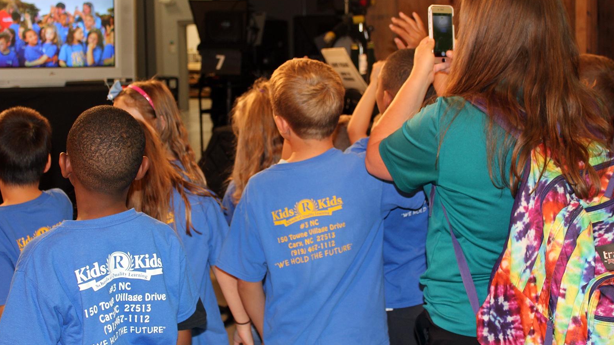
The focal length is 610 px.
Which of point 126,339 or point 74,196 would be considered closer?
point 126,339

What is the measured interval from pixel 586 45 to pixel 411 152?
3131 millimetres

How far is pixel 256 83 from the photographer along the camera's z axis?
2608 mm

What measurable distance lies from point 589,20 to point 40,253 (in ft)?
12.4

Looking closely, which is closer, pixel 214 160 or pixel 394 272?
pixel 394 272

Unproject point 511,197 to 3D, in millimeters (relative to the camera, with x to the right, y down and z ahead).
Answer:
(421, 51, 1257)

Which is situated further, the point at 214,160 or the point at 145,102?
the point at 214,160

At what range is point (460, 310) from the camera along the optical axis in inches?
52.0

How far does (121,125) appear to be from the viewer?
4.18 feet

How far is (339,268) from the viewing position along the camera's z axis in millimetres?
1672

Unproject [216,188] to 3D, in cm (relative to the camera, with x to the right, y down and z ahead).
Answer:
(-59, 10, 396)

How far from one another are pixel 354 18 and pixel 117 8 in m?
2.40

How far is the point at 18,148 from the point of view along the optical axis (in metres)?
1.87

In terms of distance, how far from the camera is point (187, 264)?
1.36 meters

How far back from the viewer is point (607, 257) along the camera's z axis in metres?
1.14

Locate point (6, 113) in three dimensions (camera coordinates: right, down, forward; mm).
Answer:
(-991, -195, 1984)

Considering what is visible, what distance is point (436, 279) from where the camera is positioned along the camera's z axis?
1.37 meters

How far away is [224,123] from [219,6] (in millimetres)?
1364

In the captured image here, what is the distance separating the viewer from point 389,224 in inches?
75.7

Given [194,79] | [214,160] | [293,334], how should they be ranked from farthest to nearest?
[194,79], [214,160], [293,334]

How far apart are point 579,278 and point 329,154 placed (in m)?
0.78

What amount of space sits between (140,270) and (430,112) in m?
0.69

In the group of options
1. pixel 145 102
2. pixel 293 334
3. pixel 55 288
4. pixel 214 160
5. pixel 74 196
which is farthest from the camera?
pixel 214 160
